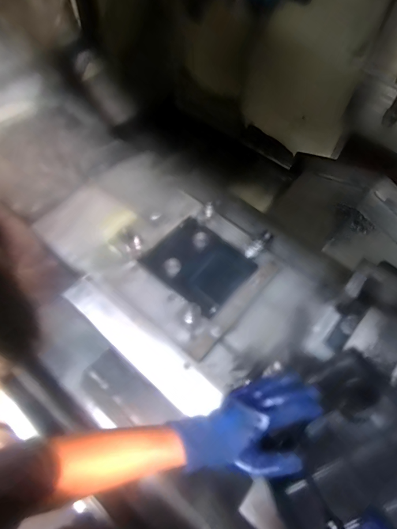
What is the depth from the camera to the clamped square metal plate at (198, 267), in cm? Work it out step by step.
Opposite edges: (164, 236), (233, 293)
True span across the view ≈ 23.4 cm
Span in pixels = √((233 - 164)² + (293 - 236)²) = 89 px
Focal length ≈ 340 px
Depth = focal length · true span / span in pixels = 340 · 23.4 / 89 = 89.4 cm
